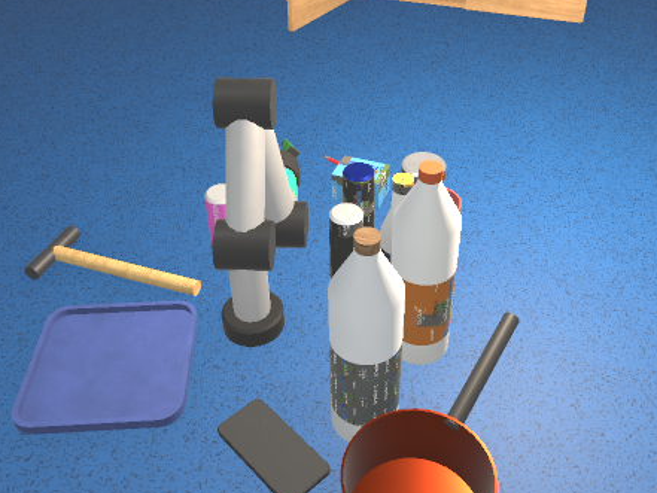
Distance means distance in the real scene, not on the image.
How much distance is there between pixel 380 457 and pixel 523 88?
1043 mm

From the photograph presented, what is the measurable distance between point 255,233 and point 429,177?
25.3cm

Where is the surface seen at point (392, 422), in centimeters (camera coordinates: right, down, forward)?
(7.7, 20.6, 87.5)

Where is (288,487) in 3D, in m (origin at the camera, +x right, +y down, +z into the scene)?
(-0.047, 0.286, 0.895)

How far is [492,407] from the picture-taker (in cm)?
98.2

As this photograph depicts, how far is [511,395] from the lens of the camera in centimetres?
99.6

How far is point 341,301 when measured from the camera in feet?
2.620

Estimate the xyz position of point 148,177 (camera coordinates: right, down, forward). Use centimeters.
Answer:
(-34.9, -13.4, 139.9)

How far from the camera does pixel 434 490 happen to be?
89.1 cm

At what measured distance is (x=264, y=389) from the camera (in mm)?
1014

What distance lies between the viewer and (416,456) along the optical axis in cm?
92.1

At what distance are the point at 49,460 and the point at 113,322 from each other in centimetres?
23.0

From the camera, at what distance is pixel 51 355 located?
3.496 feet

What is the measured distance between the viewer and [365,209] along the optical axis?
1197 mm

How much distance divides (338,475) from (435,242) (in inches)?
12.20

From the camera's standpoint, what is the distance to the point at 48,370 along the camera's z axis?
1.045m
